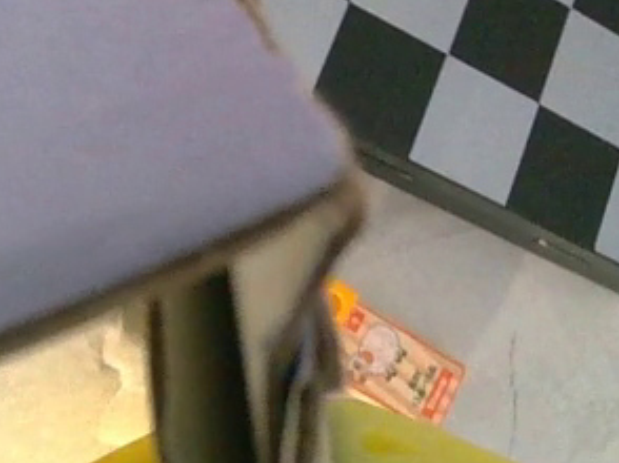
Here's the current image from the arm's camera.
Do you have the small orange card in sight? Yes or no?
yes

